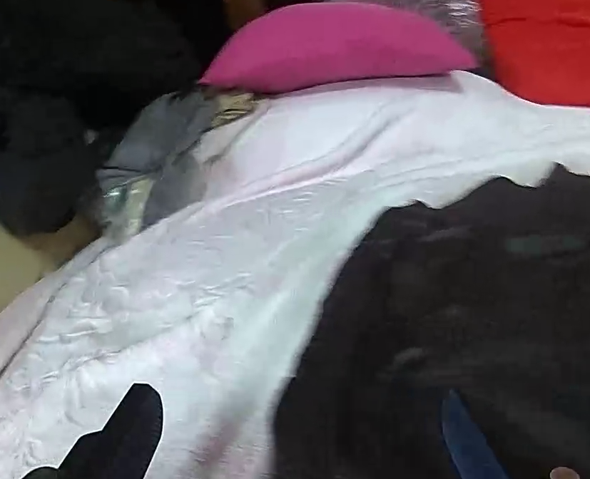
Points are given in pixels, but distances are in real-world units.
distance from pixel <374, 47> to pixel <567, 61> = 435 mm
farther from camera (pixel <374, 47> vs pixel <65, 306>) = pixel <374, 47>
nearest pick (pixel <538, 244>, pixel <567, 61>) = pixel <538, 244>
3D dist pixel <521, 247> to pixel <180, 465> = 257 mm
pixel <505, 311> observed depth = 215 mm
